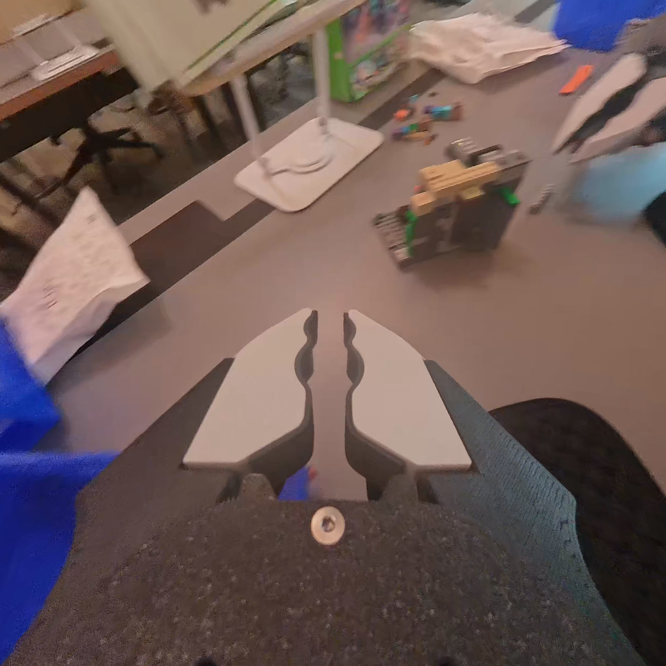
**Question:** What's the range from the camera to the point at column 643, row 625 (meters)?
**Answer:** 0.172 m

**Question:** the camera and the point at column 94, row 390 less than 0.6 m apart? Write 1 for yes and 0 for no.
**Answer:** 1

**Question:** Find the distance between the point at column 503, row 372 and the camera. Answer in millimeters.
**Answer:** 273 mm

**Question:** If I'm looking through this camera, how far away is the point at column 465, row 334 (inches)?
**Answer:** 11.6 in

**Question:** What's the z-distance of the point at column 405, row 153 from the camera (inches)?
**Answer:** 17.7 in

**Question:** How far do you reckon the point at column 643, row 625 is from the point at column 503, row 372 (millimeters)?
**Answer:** 176 mm

